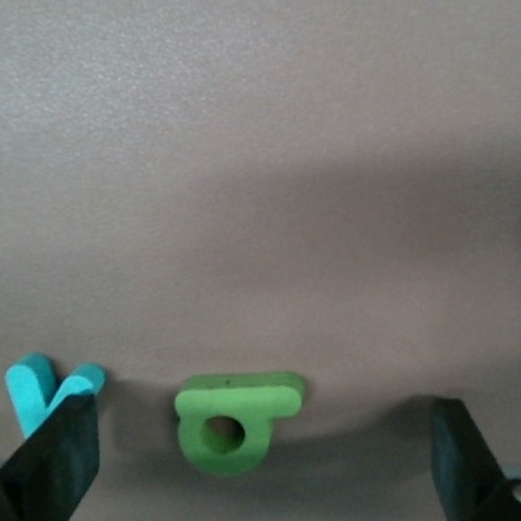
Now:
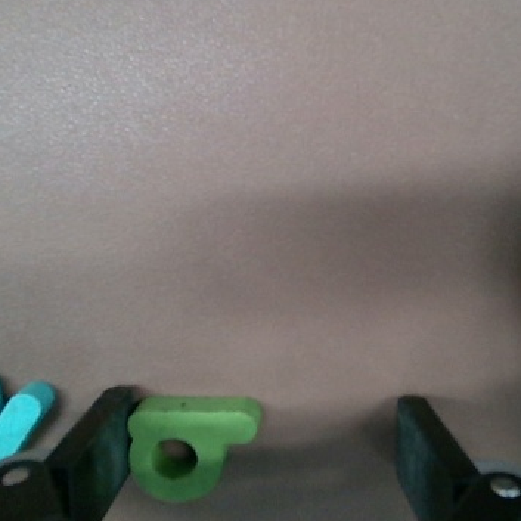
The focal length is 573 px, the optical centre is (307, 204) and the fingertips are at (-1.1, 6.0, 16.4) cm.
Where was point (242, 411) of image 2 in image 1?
[286, 385]
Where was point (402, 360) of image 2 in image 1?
[447, 332]
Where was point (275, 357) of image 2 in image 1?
[319, 332]
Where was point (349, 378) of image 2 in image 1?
[393, 351]
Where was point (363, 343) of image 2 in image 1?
[408, 316]
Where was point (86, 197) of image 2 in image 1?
[128, 180]
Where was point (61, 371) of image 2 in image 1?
[110, 352]
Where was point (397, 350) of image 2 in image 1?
[442, 322]
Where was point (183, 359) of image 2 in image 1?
[228, 337]
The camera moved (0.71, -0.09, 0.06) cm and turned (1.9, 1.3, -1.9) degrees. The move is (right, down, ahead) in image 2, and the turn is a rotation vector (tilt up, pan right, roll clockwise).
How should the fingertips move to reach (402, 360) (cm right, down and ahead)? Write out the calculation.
In image 1: (447, 332)
Lens distortion: small
Corrected for the turn = (447, 332) rotated by (-1.9, -1.3, 1.9) degrees = (430, 356)
Disparity in x = 430 - 402 = 28 px
Pixels from centre = 430 - 307 = 123 px
Depth = (focal length * move right - pixels from centre * move ahead) / disparity = (573 * 0.71 - 123 * 0.06) / 28 = (406.83 - 7.38) / 28 = 399.45 / 28 = 14.3 cm
Right of the camera = (x - centre x) * depth / focal length = (402 - 307) * 14.3 / 573 = 2.4 cm
Down from the camera = (y - centre y) * depth / focal length = (360 - 204) * 14.3 / 573 = 3.9 cm
From the fingertips = (right, down, depth) - fingertips = (2.4, 3.9, 14.3) - (-1.1, 6.0, 16.4) = (3.5, -2.1, -2.1) cm
If I closed now, would that point be between the fingertips? no
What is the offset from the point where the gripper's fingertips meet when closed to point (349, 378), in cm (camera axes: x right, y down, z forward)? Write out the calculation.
In image 1: (393, 351)
Lens distortion: small
Corrected for the turn = (393, 351) rotated by (-1.9, -1.3, 1.9) degrees = (375, 374)
Disparity in x = 375 - 349 = 26 px
Pixels from centre = 375 - 307 = 68 px
Depth = (focal length * move right - pixels from centre * move ahead) / disparity = (573 * 0.71 - 68 * 0.06) / 26 = (406.83 - 4.08) / 26 = 402.75 / 26 = 15.5 cm
Right of the camera = (x - centre x) * depth / focal length = (349 - 307) * 15.5 / 573 = 1.1 cm
Down from the camera = (y - centre y) * depth / focal length = (378 - 204) * 15.5 / 573 = 4.7 cm
From the fingertips = (right, down, depth) - fingertips = (1.1, 4.7, 15.5) - (-1.1, 6.0, 16.4) = (2.2, -1.3, -0.9) cm
If I closed now, would that point be between the fingertips? maybe
